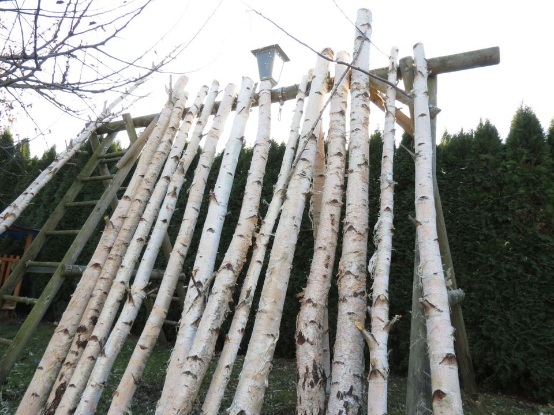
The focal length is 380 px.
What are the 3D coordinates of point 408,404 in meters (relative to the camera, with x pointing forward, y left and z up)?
(2.01, -0.70, -1.05)

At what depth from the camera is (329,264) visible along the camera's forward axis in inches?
94.7

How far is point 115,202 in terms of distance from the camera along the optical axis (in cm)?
415

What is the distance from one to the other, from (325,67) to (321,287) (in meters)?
2.00

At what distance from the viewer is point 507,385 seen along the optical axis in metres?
3.28

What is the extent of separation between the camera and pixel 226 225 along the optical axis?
491 cm

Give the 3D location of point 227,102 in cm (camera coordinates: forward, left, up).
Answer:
(377, 49, 105)

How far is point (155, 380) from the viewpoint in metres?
3.54

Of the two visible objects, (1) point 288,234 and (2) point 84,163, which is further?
(2) point 84,163

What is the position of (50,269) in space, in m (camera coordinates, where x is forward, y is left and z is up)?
(3.82, 2.29, -0.63)

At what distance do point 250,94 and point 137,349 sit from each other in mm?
2484

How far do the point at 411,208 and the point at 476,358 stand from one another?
4.94ft

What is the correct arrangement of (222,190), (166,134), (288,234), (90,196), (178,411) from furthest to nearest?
(90,196), (166,134), (222,190), (288,234), (178,411)

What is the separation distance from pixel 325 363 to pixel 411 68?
7.49 feet

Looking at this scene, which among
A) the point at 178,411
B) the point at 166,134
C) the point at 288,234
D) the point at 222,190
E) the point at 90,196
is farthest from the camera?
the point at 90,196

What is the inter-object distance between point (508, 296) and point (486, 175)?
1.13 m

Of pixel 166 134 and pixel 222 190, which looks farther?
pixel 166 134

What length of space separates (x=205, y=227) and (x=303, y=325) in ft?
3.59

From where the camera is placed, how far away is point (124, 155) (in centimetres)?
395

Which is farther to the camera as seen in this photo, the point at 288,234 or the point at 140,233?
the point at 140,233

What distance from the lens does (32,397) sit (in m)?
2.63

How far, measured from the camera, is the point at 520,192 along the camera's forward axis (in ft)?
11.1

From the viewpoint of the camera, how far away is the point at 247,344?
4.59 metres
